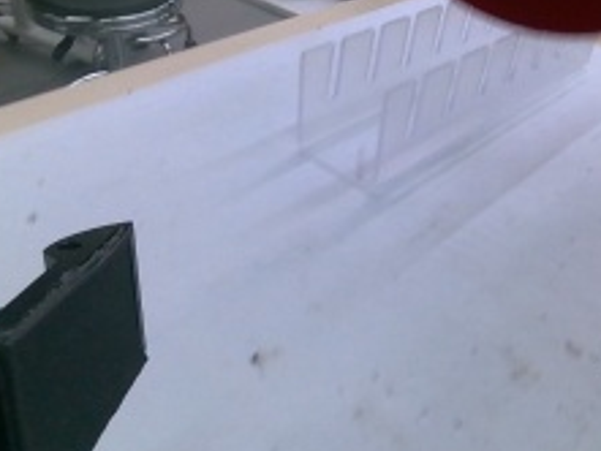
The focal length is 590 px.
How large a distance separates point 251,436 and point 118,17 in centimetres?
110.8

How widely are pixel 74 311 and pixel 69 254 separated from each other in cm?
1.3

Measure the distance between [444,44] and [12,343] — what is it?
43.9cm

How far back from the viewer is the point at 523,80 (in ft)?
1.42

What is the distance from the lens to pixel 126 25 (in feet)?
3.88

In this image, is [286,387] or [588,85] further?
[588,85]

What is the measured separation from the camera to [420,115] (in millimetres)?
352

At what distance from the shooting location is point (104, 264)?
87 mm

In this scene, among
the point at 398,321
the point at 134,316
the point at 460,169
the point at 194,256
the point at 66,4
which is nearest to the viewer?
the point at 134,316

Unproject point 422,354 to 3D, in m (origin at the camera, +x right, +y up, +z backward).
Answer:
(0.055, -0.058, -0.264)

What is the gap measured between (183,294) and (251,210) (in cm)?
7.3

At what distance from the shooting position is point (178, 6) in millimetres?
1262

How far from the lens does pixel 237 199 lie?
34.6 cm

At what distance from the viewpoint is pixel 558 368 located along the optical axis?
0.26 metres

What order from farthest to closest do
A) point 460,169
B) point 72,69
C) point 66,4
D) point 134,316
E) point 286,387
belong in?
point 72,69 > point 66,4 > point 460,169 > point 286,387 > point 134,316

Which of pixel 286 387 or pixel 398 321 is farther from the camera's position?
pixel 398 321

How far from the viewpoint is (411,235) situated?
32.8 centimetres

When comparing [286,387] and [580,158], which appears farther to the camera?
[580,158]

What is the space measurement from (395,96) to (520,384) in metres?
0.16

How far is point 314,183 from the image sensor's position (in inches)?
14.23

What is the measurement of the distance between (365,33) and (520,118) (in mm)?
144

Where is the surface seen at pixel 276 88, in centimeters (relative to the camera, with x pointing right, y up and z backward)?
(-1.8, 10.6, -45.5)

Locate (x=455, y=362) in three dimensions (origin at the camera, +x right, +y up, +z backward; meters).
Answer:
(0.069, -0.061, -0.261)
